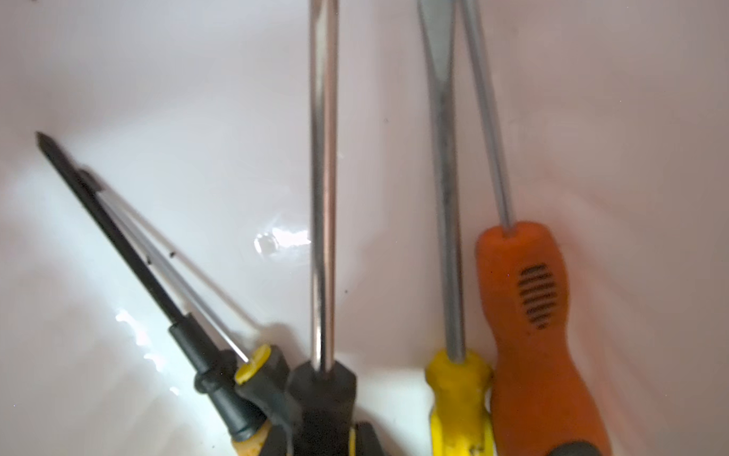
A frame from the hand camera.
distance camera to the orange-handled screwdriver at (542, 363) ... 96 mm
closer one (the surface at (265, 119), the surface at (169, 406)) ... the surface at (265, 119)
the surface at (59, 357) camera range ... 101 mm
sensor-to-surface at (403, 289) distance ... 112 mm
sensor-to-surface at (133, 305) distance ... 115 mm
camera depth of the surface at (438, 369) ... 112 mm
